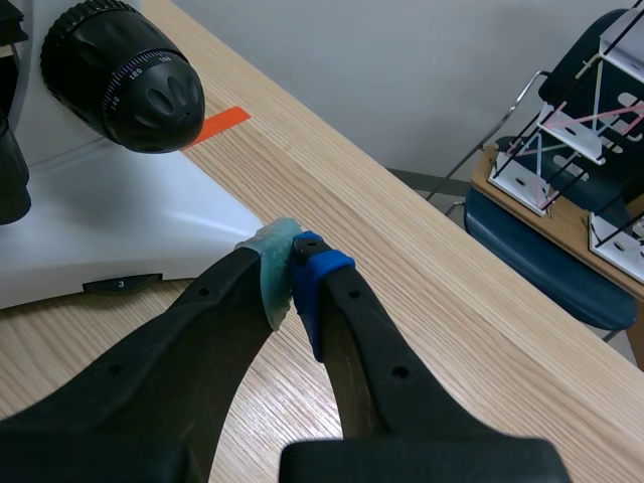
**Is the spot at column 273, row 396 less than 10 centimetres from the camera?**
no

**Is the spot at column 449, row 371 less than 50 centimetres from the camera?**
yes

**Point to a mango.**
not visible

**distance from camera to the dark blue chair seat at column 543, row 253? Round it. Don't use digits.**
eighty-nine centimetres

